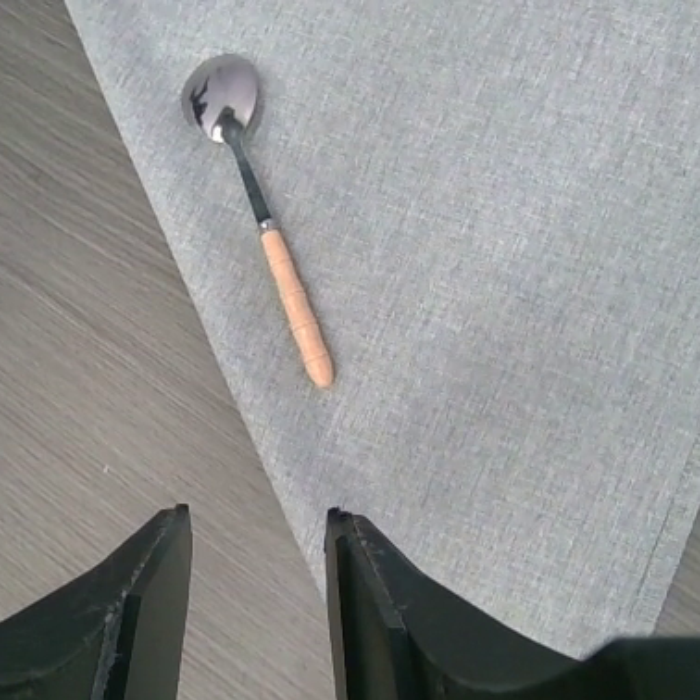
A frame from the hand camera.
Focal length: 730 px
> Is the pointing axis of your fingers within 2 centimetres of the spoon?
No
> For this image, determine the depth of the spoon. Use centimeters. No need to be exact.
34 centimetres
